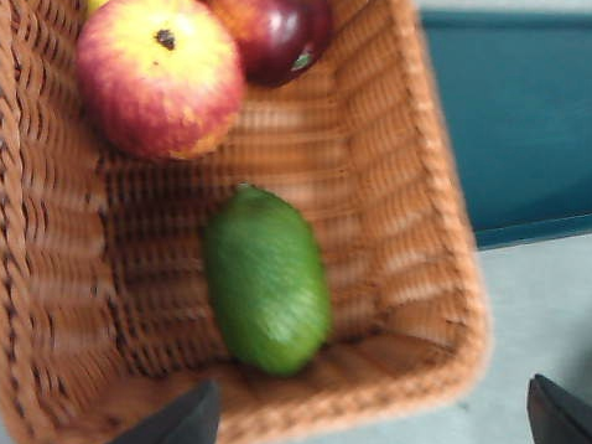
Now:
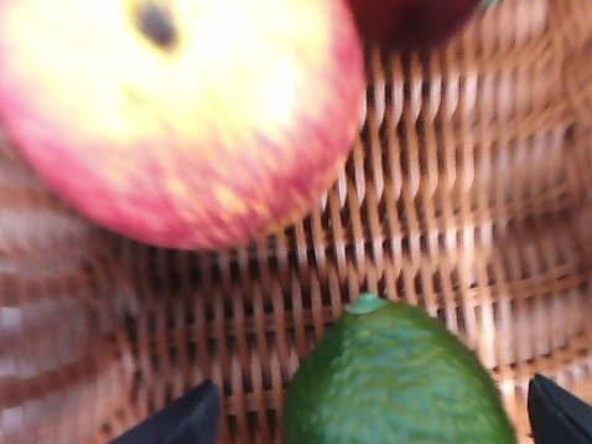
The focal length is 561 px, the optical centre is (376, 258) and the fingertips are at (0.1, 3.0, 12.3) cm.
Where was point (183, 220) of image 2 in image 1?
[167, 121]
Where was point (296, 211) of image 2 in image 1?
[213, 133]
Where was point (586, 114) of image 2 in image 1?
[353, 128]
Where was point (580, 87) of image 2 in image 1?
[350, 115]
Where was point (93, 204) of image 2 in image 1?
[127, 108]
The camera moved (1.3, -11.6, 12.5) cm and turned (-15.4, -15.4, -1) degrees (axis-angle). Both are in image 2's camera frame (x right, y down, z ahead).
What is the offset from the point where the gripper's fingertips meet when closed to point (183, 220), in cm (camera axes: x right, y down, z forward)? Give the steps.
In image 1: (167, 121)
Lens distortion: small
Without the rotation = (167, 121) rotated by (15.4, 15.4, 1) degrees = (318, -43)
Shift in y = -43 - 220 = -263 px
Pixels from centre = -43 - 258 = -301 px
Depth = (focal length * move down - pixels from centre * move ahead) / shift = (561 * (-11.6) - (-301) * 12.5) / (-263) = (-6507.6 - (-3762.5)) / (-263) = -2745.1 / (-263) = 10.4 cm
Right of the camera = (x - centre x) * depth / focal length = (183 - 376) * 10.4 / 561 = -3.6 cm
Down from the camera = (y - centre y) * depth / focal length = (220 - 258) * 10.4 / 561 = -0.7 cm
From the fingertips = (right, down, depth) - fingertips = (-3.6, -0.7, 10.4) - (0.1, 3.0, 12.3) = (-3.7, -3.7, -1.9) cm
Between the fingers? no
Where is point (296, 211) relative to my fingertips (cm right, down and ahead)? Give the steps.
In image 1: (213, 133)
Lens distortion: small
Without the rotation = (213, 133) rotated by (15.4, 15.4, 1) degrees = (364, -33)
Shift in y = -33 - 211 = -244 px
Pixels from centre = -33 - 258 = -291 px
Depth = (focal length * move down - pixels from centre * move ahead) / shift = (561 * (-11.6) - (-291) * 12.5) / (-244) = (-6507.6 - (-3637.5)) / (-244) = -2870.1 / (-244) = 11.8 cm
Right of the camera = (x - centre x) * depth / focal length = (296 - 376) * 11.8 / 561 = -1.7 cm
Down from the camera = (y - centre y) * depth / focal length = (211 - 258) * 11.8 / 561 = -1.0 cm
From the fingertips = (right, down, depth) - fingertips = (-1.7, -1.0, 11.8) - (0.1, 3.0, 12.3) = (-1.8, -4.0, -0.5) cm
Between the fingers? no
